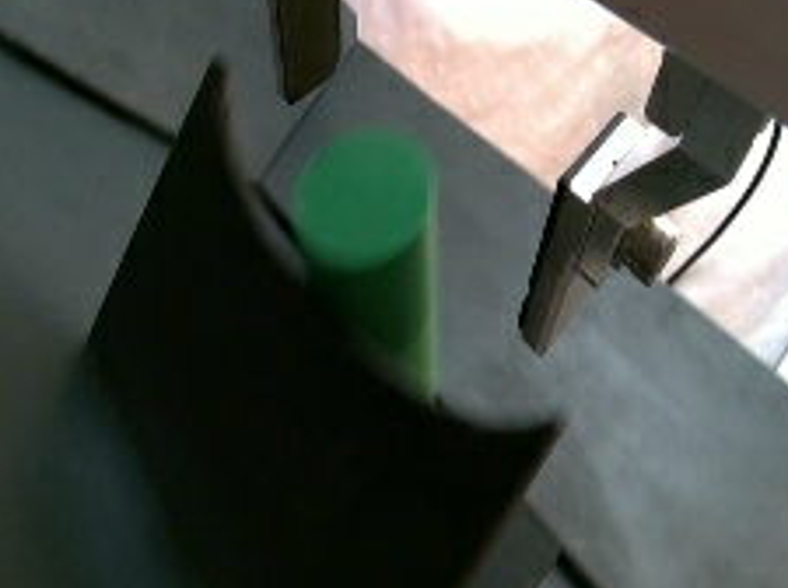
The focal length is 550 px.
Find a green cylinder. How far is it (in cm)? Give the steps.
Position in the image: (365, 208)
Opposite edges: (309, 264), (436, 264)
Apparent size = 436 − 309 = 127 px
Real size ≈ 3.0 cm
Depth = focal length × real size ÷ apparent size = 550 × 3.0 ÷ 127 = 13.0 cm
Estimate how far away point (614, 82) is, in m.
0.545
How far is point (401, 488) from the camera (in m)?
0.106
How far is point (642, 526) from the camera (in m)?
0.305
